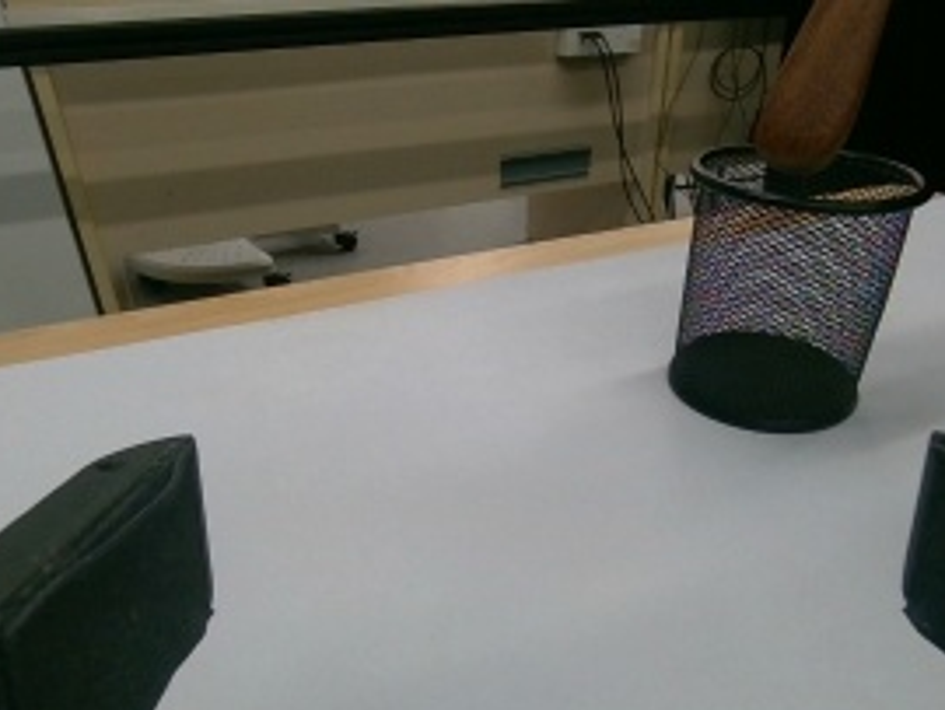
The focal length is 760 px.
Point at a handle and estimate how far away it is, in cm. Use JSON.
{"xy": [820, 82], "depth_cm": 26.7}
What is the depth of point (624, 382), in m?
0.35
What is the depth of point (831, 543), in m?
0.26
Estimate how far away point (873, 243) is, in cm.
27.8
